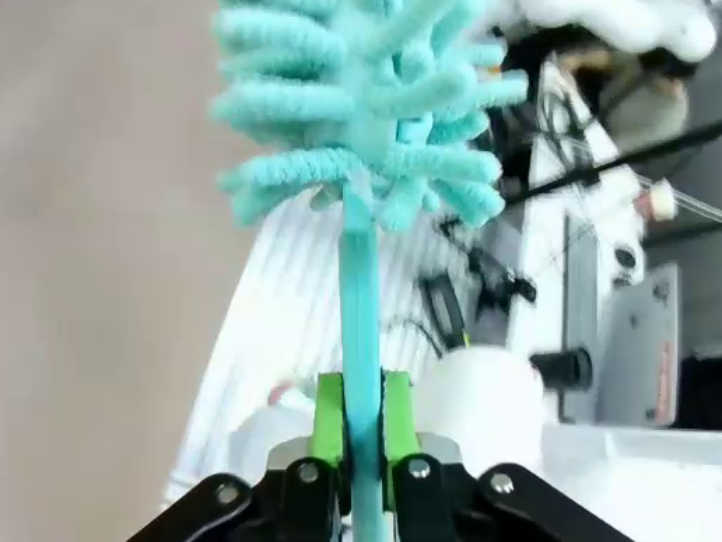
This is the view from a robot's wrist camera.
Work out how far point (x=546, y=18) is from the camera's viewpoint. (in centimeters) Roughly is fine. Point (x=546, y=18) sits 72 centimeters from the camera.
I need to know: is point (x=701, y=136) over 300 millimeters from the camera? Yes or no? yes
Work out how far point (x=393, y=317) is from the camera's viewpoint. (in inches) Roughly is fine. In camera coordinates, point (x=393, y=317) has a depth of 33 inches.
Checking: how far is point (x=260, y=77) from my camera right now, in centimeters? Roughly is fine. The depth of point (x=260, y=77) is 11 centimeters.
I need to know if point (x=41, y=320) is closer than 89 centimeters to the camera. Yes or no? yes
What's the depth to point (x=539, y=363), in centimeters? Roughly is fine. Along the camera's viewing axis, point (x=539, y=363) is 87 centimeters out.
